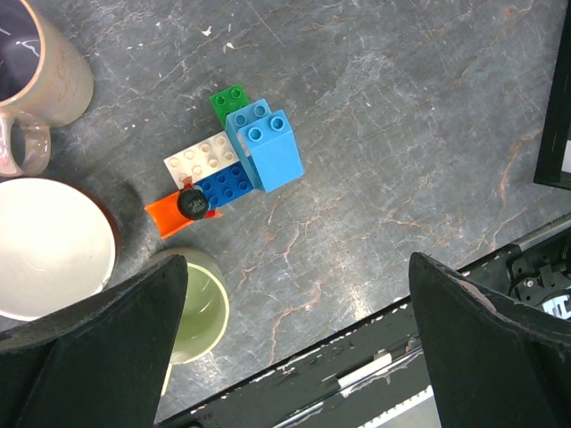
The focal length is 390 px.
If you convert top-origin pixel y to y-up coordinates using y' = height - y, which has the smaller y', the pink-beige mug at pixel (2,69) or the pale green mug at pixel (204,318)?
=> The pale green mug
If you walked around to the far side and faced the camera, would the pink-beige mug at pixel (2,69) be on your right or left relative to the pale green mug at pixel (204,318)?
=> Right
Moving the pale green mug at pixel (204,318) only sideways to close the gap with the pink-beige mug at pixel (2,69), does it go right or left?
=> Left
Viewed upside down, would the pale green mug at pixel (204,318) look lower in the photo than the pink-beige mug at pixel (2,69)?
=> No
